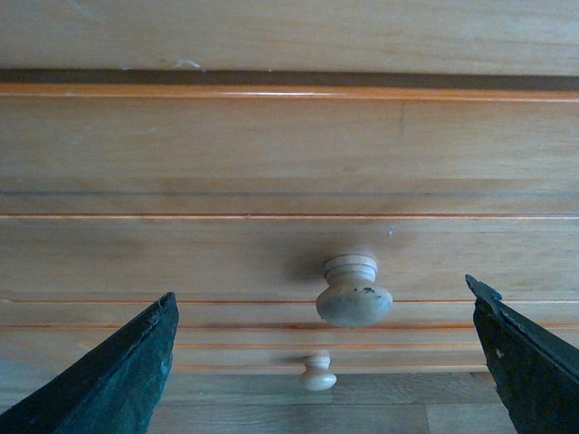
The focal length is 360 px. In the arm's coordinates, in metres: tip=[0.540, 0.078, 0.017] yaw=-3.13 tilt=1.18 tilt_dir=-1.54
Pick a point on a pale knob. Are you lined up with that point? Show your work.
Pale knob: at (353, 295)
Where the gripper would land if lowered straight down: (317, 316)
Error right in the picture ≈ 0.010 m
Error up in the picture ≈ 0.003 m
Picture right, in the arm's axes = (cos(yaw), sin(yaw)) = (cos(-3.13), sin(-3.13)) = (-1.000, -0.012)
Picture up, in the arm's axes = (-sin(yaw), cos(yaw)) = (0.012, -1.000)
Move = error right · picture right + error up · picture up = 0.010 · (-1.000, -0.012) + 0.003 · (0.012, -1.000) = (-0.010, -0.003) m
Goal = tip + move = (0.540, 0.078) + (-0.010, -0.003) = (0.530, 0.075) m
Length of the move = √((-0.010)² + (-0.003)²) = 0.010 m
Lined up (within 0.02 m)? 0.010 < 0.02, so yes
